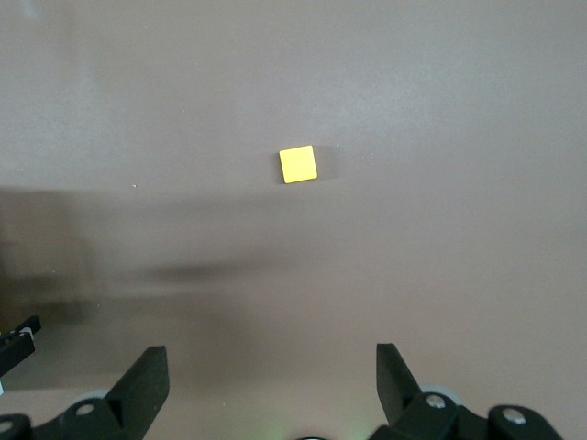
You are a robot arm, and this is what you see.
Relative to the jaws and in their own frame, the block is 0.019 m right, 0.104 m up and 0.385 m forward.
